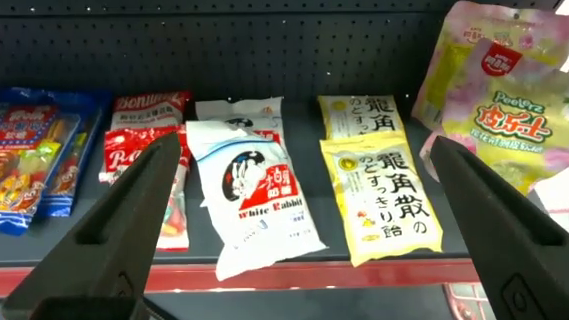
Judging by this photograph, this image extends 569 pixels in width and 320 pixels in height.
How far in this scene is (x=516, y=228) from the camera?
0.09 m

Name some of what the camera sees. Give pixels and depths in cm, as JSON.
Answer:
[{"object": "white bag", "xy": [254, 199], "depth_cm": 40.2}]

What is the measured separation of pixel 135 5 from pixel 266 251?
1.158ft

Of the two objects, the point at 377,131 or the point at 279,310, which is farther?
the point at 279,310

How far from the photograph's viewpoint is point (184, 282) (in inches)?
15.61

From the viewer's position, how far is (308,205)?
44.7 cm

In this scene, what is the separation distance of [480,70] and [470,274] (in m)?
0.26

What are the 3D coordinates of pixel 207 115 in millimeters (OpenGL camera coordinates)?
(-118, 67, -498)

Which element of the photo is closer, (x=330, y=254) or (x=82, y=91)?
(x=330, y=254)

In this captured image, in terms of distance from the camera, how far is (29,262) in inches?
15.25

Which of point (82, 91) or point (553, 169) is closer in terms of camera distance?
point (553, 169)

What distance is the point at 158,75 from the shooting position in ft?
1.68

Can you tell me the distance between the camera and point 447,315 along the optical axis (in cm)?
69.6

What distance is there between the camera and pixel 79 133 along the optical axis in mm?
485

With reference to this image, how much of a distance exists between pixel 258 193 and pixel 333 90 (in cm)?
24.3

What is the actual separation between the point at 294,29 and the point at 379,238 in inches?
11.84

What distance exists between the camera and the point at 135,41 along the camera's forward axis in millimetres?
466

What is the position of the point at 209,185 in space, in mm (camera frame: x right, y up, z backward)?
(-95, -32, -412)
